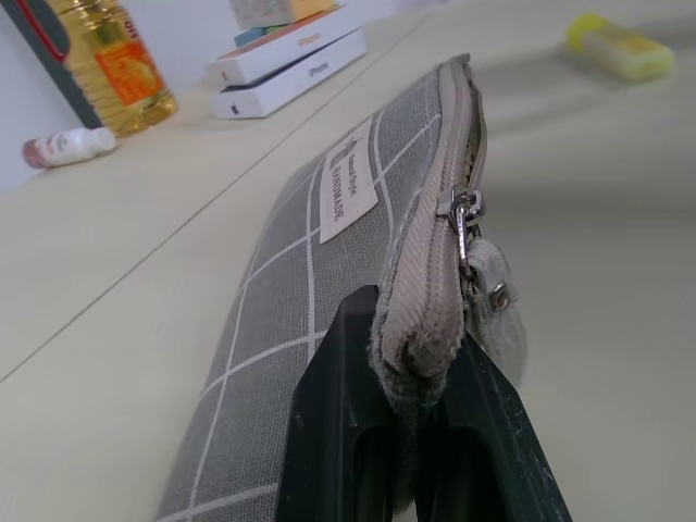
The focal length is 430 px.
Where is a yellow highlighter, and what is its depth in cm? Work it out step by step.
Position in the image: (629, 54)
Edge pixels: (609, 71), (629, 30)
Span in pixels = sqrt((629 - 609)^2 + (71 - 30)^2) = 46 px
Actual span ≈ 2.8 cm
Distance from the camera = focal length * actual span / span in pixels = 430 * 2.8 / 46 = 26.2 cm
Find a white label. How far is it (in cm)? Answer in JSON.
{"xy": [346, 190], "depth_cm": 15.2}
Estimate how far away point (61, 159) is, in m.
0.52
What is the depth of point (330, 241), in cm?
14.0
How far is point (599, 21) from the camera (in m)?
0.31
